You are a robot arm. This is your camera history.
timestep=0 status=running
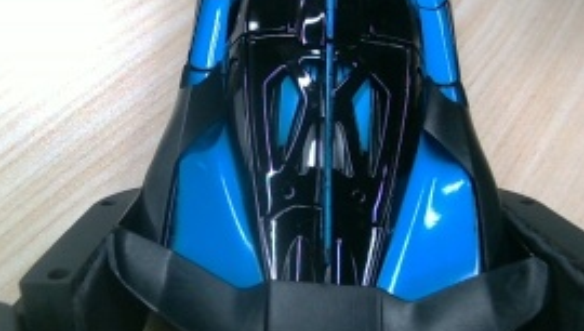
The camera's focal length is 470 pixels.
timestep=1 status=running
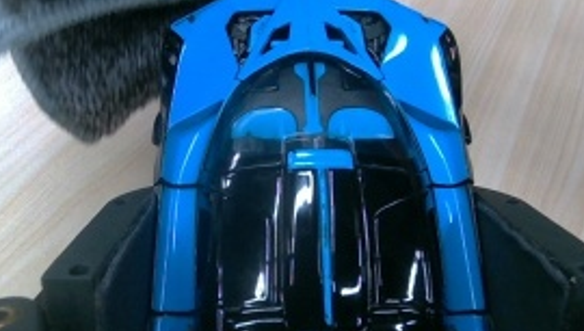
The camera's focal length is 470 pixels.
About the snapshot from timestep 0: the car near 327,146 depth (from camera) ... 8.0 centimetres
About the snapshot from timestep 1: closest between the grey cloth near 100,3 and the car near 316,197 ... the car
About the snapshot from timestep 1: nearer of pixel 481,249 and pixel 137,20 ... pixel 481,249
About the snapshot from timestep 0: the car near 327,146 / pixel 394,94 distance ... 1.7 centimetres
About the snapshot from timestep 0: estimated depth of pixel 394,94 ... 8.6 centimetres
